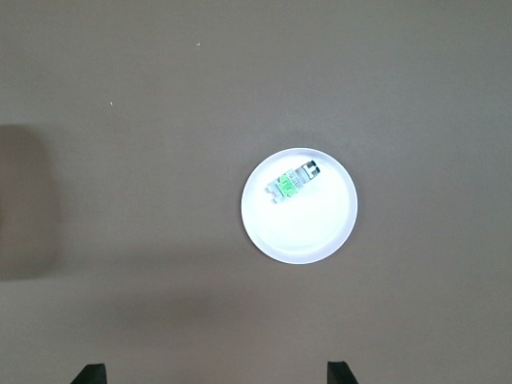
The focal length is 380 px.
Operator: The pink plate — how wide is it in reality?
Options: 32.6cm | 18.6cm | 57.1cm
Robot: 18.6cm
